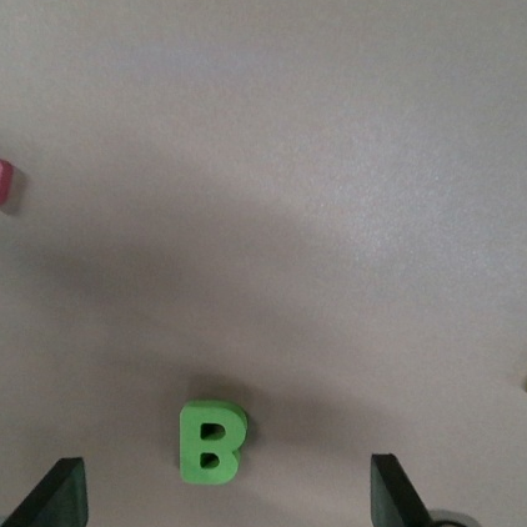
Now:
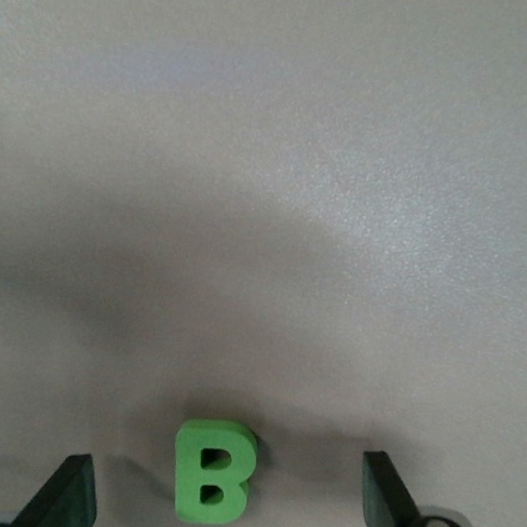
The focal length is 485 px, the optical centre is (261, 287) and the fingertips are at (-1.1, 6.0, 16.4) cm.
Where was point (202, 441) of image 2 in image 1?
[201, 417]
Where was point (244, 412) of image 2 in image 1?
[239, 387]
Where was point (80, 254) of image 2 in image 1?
[101, 262]
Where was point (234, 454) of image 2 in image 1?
[227, 428]
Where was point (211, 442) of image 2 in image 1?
[209, 418]
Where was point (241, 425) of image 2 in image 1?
[233, 404]
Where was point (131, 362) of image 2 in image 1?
[144, 348]
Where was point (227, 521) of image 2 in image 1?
[223, 482]
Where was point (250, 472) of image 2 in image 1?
[240, 442]
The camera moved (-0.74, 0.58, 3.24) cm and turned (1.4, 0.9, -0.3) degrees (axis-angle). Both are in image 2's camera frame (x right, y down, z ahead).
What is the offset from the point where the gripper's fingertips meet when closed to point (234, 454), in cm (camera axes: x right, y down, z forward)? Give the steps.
In image 1: (227, 428)
Lens distortion: small
Corrected for the turn = (227, 428) rotated by (-1.4, -0.9, 0.3) degrees = (218, 441)
Disparity in x = 218 − 234 = -16 px
Pixels from centre = 218 − 261 = -43 px
Depth = (focal length × move right − pixels from centre × move ahead) / disparity = (485 × (-0.74) − (-43) × 3.24) / (-16) = (-358.9 − (-139.32)) / (-16) = -219.58 / (-16) = 13.7 cm
Right of the camera = (x − centre x) × depth / focal length = (234 − 261) × 13.7 / 485 = -0.8 cm
Down from the camera = (y − centre y) × depth / focal length = (454 − 287) × 13.7 / 485 = 4.7 cm
From the fingertips = (right, down, depth) − fingertips = (-0.8, 4.7, 13.7) − (-1.1, 6.0, 16.4) = (0.3, -1.3, -2.7) cm
Between the fingers? maybe
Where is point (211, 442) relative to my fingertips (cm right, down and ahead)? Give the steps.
In image 1: (209, 418)
Lens distortion: small
Corrected for the turn = (209, 418) rotated by (-1.4, -0.9, 0.3) degrees = (200, 431)
Disparity in x = 200 − 211 = -11 px
Pixels from centre = 200 − 261 = -61 px
Depth = (focal length × move right − pixels from centre × move ahead) / disparity = (485 × (-0.74) − (-61) × 3.24) / (-11) = (-358.9 − (-197.64)) / (-11) = -161.26 / (-11) = 14.7 cm
Right of the camera = (x − centre x) × depth / focal length = (211 − 261) × 14.7 / 485 = -1.5 cm
Down from the camera = (y − centre y) × depth / focal length = (442 − 287) × 14.7 / 485 = 4.7 cm
From the fingertips = (right, down, depth) − fingertips = (-1.5, 4.7, 14.7) − (-1.1, 6.0, 16.4) = (-0.4, -1.3, -1.7) cm
Between the fingers? maybe
